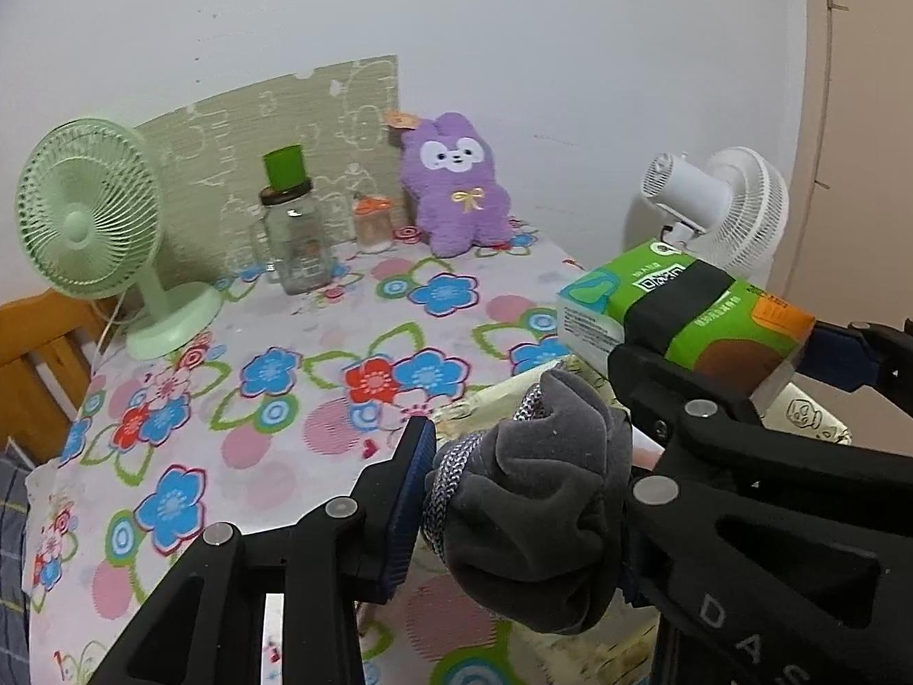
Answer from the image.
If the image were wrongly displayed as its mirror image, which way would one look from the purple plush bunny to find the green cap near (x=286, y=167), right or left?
Right
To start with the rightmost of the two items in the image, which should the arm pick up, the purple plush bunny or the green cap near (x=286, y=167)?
The purple plush bunny
